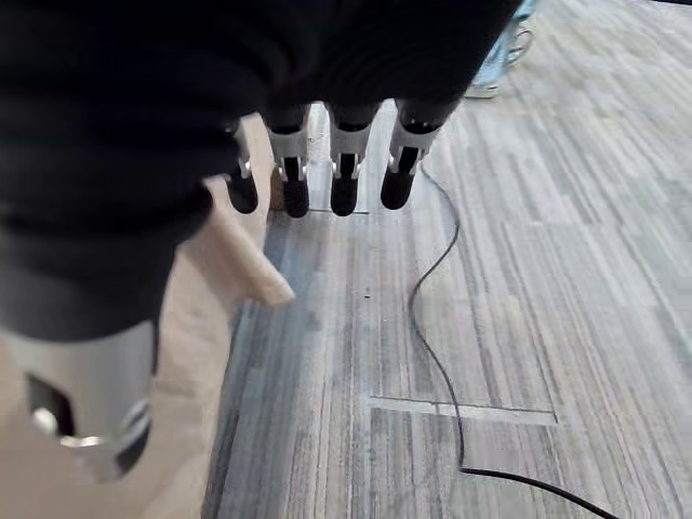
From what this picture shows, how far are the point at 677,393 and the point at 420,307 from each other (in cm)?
47.7

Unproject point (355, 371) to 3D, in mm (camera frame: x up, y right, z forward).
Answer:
(-175, 32, 640)

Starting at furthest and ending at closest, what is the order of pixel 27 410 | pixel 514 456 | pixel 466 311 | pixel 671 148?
pixel 671 148 → pixel 466 311 → pixel 514 456 → pixel 27 410

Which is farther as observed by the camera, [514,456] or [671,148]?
[671,148]

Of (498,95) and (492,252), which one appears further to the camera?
(498,95)

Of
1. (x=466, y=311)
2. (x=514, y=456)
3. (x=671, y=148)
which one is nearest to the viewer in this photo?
(x=514, y=456)

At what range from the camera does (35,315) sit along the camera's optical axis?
0.062 meters

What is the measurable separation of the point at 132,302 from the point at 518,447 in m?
0.657

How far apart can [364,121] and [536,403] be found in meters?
0.649

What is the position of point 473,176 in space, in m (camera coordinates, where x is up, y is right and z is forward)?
(0.295, 0.388, 0.978)

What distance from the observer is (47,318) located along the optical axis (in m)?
0.062

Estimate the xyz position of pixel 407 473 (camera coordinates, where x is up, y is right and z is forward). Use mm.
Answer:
(-310, 109, 541)

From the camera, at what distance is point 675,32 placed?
1640mm

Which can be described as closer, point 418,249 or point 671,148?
point 418,249

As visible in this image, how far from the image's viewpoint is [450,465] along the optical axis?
0.547 metres

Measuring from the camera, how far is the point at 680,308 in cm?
71.6

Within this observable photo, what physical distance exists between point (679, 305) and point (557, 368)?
344mm

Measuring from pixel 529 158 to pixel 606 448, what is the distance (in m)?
0.808

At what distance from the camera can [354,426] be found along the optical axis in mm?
582

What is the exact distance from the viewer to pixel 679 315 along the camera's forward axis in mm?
707

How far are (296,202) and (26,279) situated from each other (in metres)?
0.134

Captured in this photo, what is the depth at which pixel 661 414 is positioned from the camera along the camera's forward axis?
58.7 cm

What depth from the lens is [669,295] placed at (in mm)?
736
